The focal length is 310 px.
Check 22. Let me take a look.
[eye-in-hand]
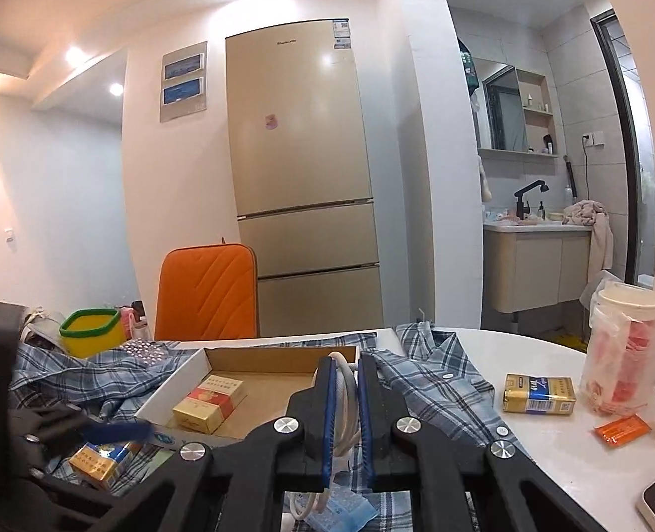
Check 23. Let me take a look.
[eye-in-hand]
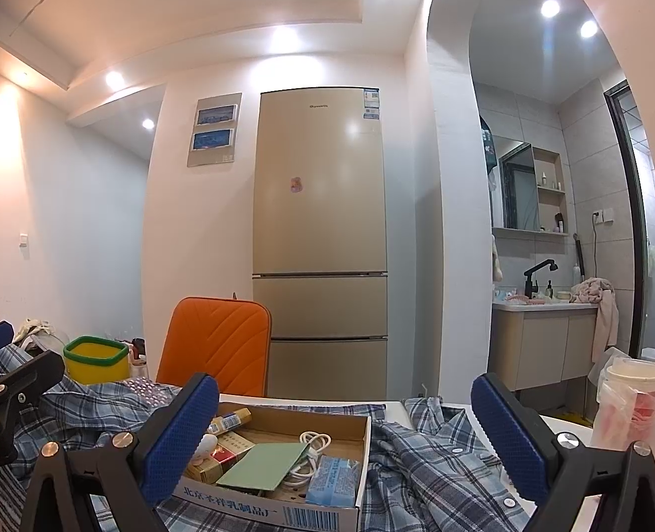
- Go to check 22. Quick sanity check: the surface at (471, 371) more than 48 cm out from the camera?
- No
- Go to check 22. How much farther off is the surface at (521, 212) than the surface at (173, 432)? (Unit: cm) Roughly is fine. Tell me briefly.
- By about 128 cm.
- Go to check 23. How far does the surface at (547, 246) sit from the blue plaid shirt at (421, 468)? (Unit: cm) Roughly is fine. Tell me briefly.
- ~193 cm
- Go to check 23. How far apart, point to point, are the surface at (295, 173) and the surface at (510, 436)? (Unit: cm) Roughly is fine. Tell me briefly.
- About 120 cm, straight-line.
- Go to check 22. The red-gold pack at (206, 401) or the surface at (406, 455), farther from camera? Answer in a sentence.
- It would be the red-gold pack at (206, 401).
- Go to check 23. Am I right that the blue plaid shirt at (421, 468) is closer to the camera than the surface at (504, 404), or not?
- No
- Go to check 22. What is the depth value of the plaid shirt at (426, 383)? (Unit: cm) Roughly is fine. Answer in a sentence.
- It's about 31 cm away.
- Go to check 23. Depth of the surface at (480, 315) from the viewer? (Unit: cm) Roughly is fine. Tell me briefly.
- 120 cm.
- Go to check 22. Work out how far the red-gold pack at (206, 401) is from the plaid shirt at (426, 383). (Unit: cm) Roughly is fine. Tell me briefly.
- roughly 26 cm
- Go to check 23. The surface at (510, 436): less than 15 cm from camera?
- Yes
